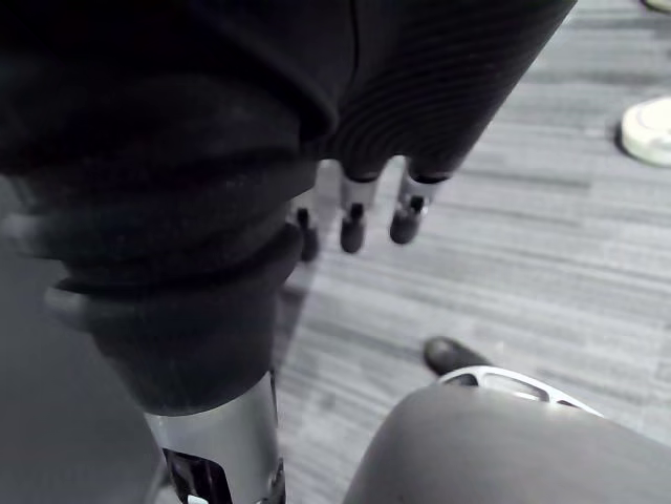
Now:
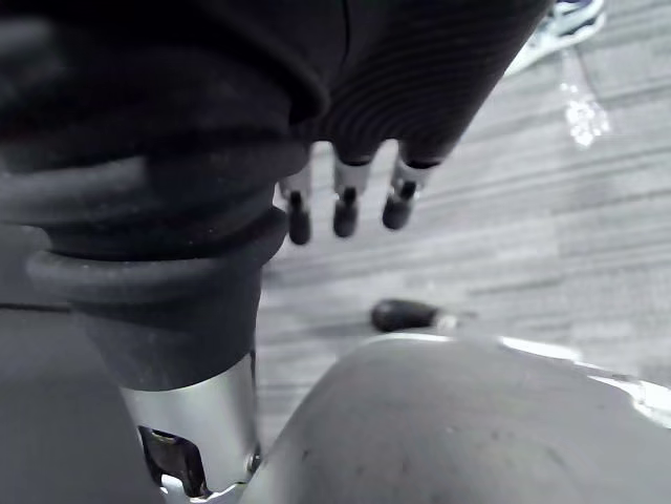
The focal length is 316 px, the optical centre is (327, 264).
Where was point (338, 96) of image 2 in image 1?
on the gripper
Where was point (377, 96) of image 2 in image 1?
on the gripper
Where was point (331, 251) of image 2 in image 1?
[410, 267]
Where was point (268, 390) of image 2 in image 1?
[294, 370]
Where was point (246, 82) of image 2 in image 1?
on the gripper
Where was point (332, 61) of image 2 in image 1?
on the gripper
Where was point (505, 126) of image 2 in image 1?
[653, 217]
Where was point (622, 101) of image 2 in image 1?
out of view
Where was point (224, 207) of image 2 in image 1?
on the gripper
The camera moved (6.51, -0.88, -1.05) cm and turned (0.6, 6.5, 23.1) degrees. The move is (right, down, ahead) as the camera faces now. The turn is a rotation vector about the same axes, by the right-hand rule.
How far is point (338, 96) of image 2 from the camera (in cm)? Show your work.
In image 1: it moves with the camera, so can't triangulate
Depth ≈ 6.9 cm
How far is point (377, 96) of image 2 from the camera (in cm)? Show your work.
In image 1: it moves with the camera, so can't triangulate
Depth ≈ 6.9 cm
